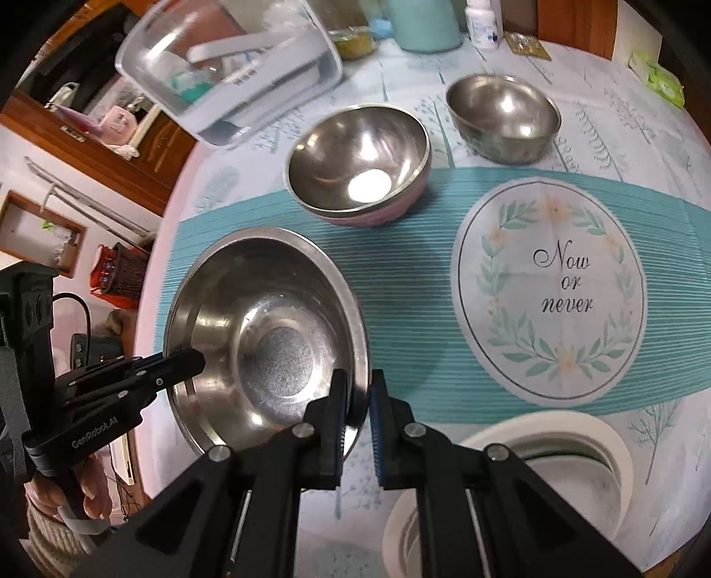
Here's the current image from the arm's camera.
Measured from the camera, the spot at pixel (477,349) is 19.1 cm away.
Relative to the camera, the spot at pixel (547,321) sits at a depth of 17.6 cm.
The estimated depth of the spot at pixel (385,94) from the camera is 28.2 cm.
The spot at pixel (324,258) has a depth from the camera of 12.1 cm.
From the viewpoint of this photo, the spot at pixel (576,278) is 17.2 cm away.
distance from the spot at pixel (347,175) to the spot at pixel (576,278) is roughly 22.0 cm
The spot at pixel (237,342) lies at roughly 18.4 cm from the camera.
